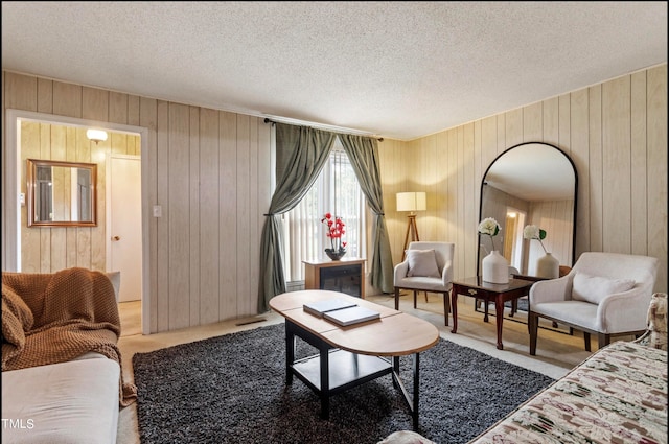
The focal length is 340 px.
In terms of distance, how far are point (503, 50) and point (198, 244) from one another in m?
3.19

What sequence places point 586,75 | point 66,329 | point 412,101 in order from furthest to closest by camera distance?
point 412,101, point 586,75, point 66,329

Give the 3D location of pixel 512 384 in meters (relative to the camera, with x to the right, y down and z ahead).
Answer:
(1.16, 1.06, 2.20)

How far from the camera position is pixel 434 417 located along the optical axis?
187 cm

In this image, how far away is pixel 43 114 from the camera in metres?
2.81

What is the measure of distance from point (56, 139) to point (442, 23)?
4.45 metres

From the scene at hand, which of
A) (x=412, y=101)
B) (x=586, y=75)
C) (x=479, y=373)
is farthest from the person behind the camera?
(x=412, y=101)

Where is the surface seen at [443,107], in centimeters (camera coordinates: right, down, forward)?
(116, -122, 360)

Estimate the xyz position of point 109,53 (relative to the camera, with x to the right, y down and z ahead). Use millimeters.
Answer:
(-1610, -1203, 2420)

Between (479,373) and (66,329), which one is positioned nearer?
(66,329)

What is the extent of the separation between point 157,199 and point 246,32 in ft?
6.28

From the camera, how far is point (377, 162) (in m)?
4.72

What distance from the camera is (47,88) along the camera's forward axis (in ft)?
9.34

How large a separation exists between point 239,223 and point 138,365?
1.67m

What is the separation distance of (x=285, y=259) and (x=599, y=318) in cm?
303

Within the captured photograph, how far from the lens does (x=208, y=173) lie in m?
3.57

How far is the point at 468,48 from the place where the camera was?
2.38 m

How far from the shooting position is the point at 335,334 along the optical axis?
1.86 metres

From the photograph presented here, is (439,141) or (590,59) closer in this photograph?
(590,59)

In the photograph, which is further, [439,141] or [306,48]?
[439,141]

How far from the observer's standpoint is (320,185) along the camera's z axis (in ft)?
14.5

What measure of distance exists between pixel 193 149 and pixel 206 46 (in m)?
1.38

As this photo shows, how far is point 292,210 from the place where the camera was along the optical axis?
4.20 metres
